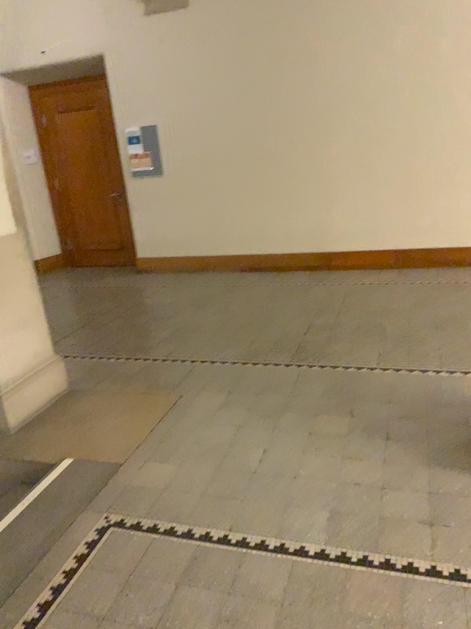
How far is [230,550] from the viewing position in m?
2.07

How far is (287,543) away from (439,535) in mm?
596

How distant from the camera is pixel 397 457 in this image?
2555 mm

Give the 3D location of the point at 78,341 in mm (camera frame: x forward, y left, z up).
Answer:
(4590, 1375, -299)

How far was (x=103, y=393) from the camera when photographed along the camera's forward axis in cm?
360

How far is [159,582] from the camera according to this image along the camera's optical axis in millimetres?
1954

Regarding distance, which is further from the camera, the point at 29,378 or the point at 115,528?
the point at 29,378

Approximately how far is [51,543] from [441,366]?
2.56 metres

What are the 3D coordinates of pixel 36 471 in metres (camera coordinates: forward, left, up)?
(2.80, 1.06, -0.88)

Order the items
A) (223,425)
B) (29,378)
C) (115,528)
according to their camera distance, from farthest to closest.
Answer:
(29,378) → (223,425) → (115,528)

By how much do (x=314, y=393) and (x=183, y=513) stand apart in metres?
1.28

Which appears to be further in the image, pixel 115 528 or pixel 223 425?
pixel 223 425

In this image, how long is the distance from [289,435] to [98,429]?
114 centimetres

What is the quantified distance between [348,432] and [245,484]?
2.23ft

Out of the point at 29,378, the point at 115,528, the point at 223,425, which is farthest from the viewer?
the point at 29,378

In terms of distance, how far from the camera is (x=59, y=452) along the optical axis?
2.91 m

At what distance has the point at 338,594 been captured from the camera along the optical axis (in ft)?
6.01

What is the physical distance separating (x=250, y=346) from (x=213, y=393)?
77cm

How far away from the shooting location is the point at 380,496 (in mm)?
2297

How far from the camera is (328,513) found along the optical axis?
222 centimetres

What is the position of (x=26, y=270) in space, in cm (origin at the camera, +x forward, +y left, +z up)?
(332, 132, 24)

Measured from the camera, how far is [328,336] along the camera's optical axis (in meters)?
4.13
